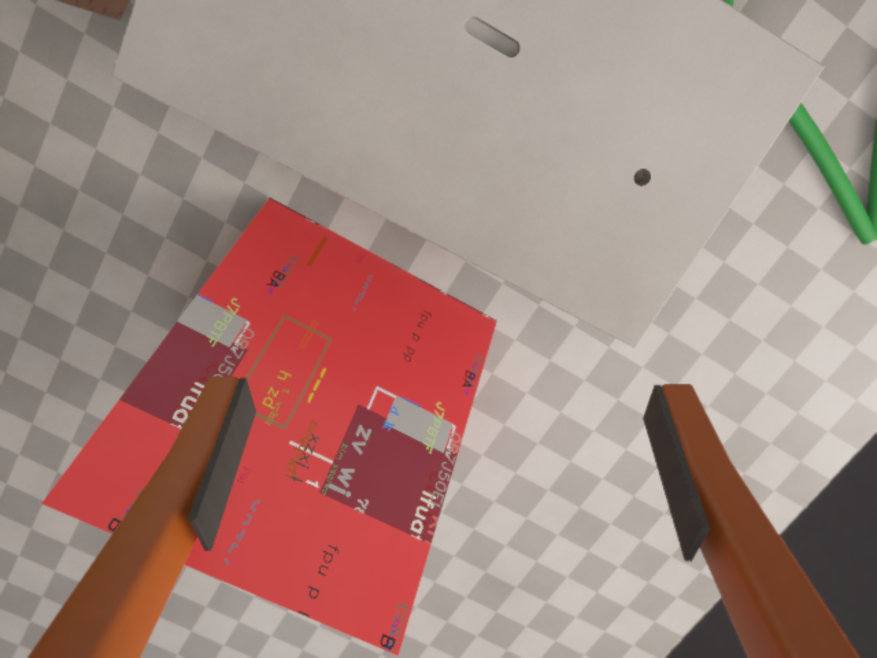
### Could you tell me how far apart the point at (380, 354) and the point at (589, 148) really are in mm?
97

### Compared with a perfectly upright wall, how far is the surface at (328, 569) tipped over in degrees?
34

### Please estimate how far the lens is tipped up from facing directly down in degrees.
19

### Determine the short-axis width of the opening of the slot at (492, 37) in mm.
5

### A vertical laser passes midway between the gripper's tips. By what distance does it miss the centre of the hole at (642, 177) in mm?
73

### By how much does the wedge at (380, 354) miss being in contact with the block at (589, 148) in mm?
23

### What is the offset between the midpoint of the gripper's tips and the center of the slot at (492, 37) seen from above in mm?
85

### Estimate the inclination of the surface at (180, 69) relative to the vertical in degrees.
90

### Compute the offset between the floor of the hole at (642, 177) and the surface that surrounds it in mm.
7

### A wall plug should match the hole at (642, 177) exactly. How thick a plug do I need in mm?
5

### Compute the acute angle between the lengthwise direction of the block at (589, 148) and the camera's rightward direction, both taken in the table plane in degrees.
28

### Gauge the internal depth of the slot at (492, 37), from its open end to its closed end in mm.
4

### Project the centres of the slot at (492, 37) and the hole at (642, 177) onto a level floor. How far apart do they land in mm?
57

